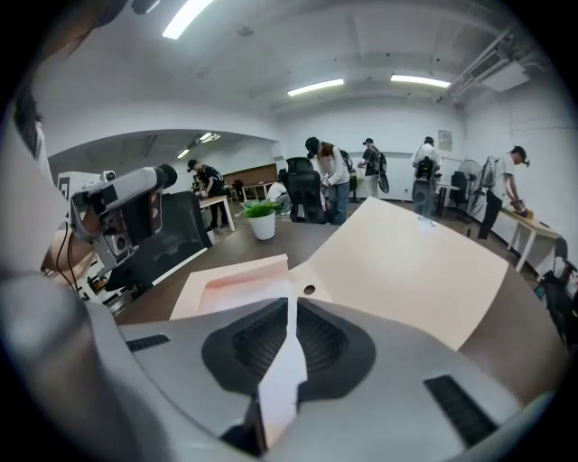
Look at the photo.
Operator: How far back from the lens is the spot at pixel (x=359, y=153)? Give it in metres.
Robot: Maybe 3.366 metres.
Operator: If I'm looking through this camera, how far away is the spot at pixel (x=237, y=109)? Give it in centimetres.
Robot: Close to 257.7 centimetres.
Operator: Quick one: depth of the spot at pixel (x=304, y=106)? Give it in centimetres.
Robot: I'd say 336.0 centimetres.
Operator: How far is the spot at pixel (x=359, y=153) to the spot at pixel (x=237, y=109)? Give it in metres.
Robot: Looks like 3.501 metres.
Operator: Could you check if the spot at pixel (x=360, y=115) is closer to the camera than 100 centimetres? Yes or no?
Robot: no
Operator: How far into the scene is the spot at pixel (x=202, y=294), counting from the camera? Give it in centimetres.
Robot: Its depth is about 22.3 centimetres.
